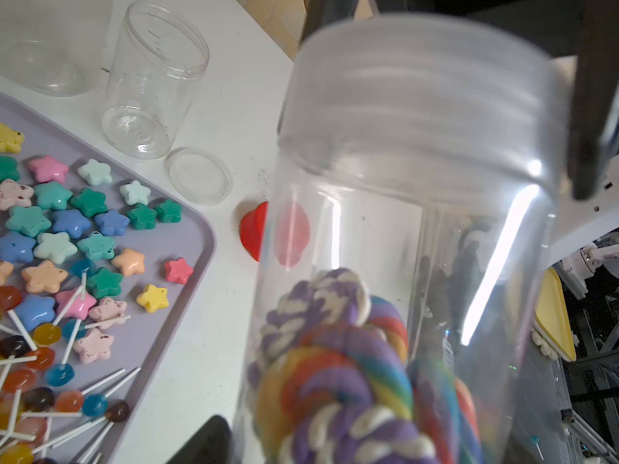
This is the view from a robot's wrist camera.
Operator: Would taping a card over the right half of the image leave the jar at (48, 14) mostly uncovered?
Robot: yes
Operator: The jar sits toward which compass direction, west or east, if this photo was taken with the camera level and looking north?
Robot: west
